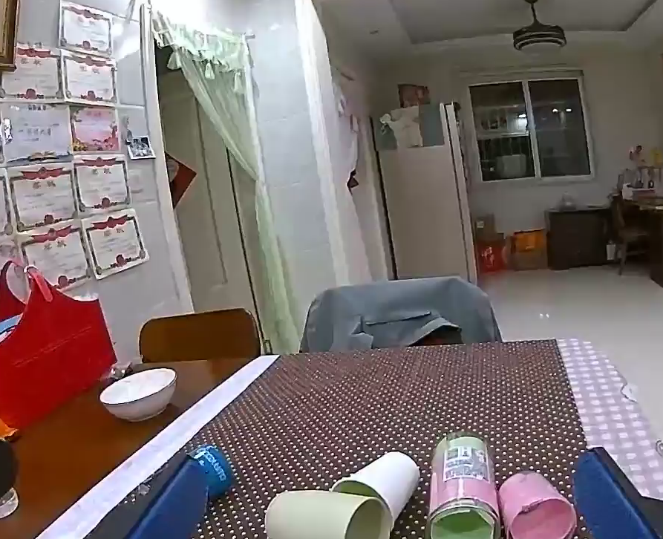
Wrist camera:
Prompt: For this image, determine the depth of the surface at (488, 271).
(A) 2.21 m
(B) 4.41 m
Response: B

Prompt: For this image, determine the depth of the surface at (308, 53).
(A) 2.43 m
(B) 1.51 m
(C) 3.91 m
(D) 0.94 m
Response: A

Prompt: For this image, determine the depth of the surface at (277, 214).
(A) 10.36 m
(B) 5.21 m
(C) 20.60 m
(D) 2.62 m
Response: D

